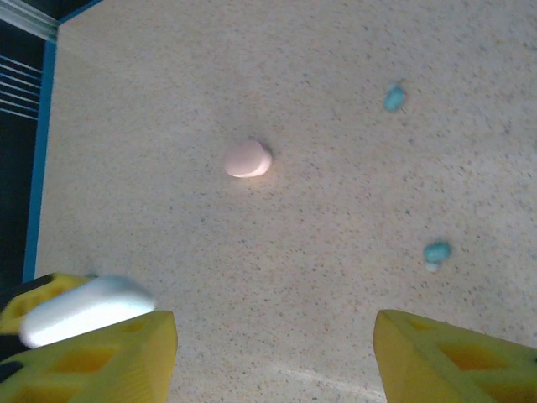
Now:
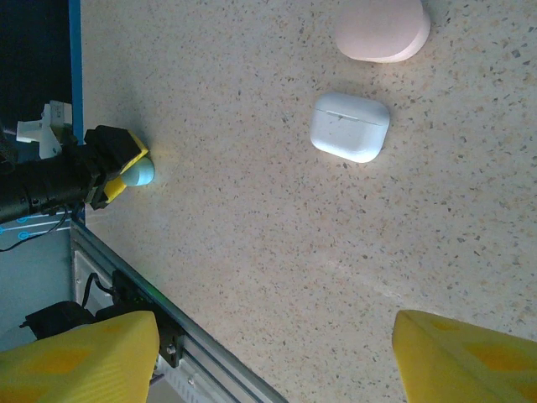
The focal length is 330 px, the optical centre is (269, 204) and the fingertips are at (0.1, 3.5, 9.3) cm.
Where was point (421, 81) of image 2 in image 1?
[274, 184]
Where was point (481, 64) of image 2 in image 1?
[299, 171]
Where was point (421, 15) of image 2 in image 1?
[262, 151]
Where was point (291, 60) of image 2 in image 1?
[202, 183]
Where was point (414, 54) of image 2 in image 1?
[267, 170]
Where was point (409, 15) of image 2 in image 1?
[257, 152]
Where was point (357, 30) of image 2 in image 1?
[234, 161]
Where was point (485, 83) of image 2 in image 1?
[303, 180]
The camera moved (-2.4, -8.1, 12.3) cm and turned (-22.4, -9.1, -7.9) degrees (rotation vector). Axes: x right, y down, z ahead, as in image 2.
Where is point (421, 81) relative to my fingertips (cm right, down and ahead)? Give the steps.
Match in image 1: (274, 184)
Lens distortion: small
Without the rotation = (274, 184) rotated by (22.4, 9.1, 7.9) degrees = (344, 48)
Disparity in x = 344 − 421 = -77 px
Pixels from centre = 344 − 269 = 75 px
Depth = (focal length × move right − pixels from centre × move ahead) / disparity = (330 × (-2.4) − 75 × 12.3) / (-77) = (-792 − 922.5) / (-77) = -1714.5 / (-77) = 22.3 cm
Right of the camera = (x − centre x) × depth / focal length = (421 − 269) × 22.3 / 330 = 10.3 cm
Down from the camera = (y − centre y) × depth / focal length = (81 − 204) × 22.3 / 330 = -8.3 cm
From the fingertips = (right, down, depth) − fingertips = (10.3, -8.3, 22.3) − (0.1, 3.5, 9.3) = (10.2, -11.8, 13.0) cm
Would the fingertips close on that exact spot? no
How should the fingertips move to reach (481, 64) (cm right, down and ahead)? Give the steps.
Match in image 1: (299, 171)
Lens distortion: small
Without the rotation = (299, 171) rotated by (22.4, 9.1, 7.9) degrees = (376, 34)
Disparity in x = 376 − 481 = -105 px
Pixels from centre = 376 − 269 = 107 px
Depth = (focal length × move right − pixels from centre × move ahead) / disparity = (330 × (-2.4) − 107 × 12.3) / (-105) = (-792 − 1316.1) / (-105) = -2108.1 / (-105) = 20.1 cm
Right of the camera ≈ 13.1 cm
Down from the camera ≈ -8.7 cm
From the fingertips = (right, down, depth) − fingertips = (13.1, -8.7, 20.1) − (0.1, 3.5, 9.3) = (13.0, -12.2, 10.8) cm
Would the fingertips close on that exact spot? no
